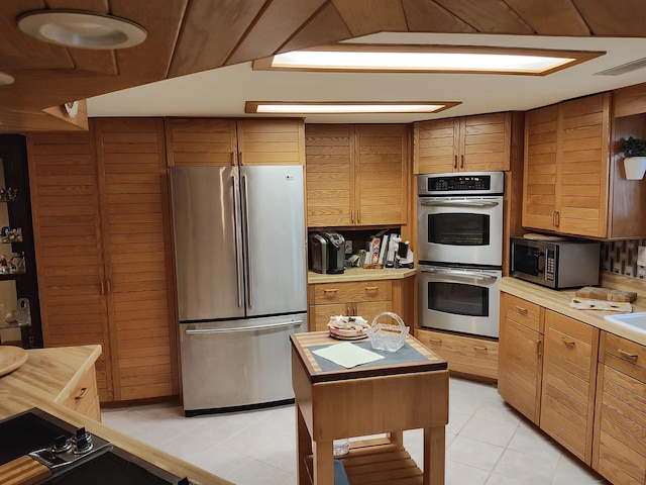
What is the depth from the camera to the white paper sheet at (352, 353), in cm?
218.0
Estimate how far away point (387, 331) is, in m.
2.266
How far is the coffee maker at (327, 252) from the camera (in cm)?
406.6
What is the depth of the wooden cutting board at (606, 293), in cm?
297.7
